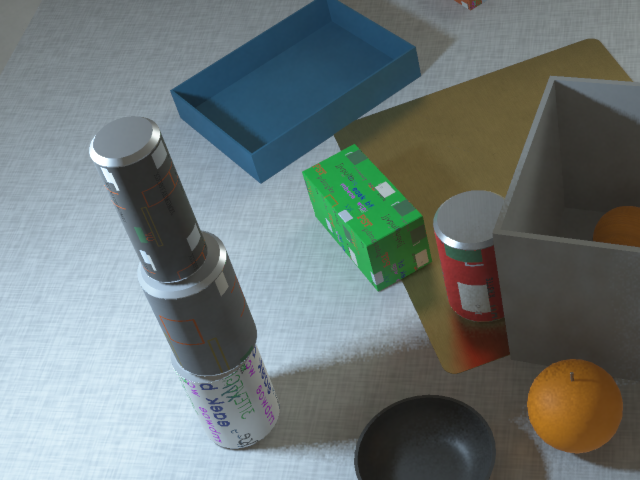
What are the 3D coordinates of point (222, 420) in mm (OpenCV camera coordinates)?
(-86, 159, 1031)

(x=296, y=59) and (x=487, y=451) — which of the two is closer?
(x=487, y=451)

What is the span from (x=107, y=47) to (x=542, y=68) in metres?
0.58

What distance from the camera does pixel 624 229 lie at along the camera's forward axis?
1.06 metres

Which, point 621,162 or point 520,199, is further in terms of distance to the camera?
point 621,162

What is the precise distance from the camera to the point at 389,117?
1.34 metres

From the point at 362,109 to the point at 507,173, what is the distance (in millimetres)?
202

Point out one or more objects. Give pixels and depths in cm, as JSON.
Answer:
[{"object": "tray", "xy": [295, 86], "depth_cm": 140.9}, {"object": "box", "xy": [368, 217], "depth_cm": 113.8}]

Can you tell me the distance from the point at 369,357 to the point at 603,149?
29.6 centimetres

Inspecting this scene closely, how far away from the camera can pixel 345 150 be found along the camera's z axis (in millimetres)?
1212

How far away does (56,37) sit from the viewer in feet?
5.24

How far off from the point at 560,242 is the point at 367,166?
0.31m

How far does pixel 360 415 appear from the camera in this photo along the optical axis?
3.491 feet

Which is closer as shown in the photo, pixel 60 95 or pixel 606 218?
pixel 606 218

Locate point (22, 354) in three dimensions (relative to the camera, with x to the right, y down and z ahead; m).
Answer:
(-0.307, 0.118, 1.204)

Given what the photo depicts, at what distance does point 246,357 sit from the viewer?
98.7cm

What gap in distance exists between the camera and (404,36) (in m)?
1.44

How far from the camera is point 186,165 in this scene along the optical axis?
4.447 ft
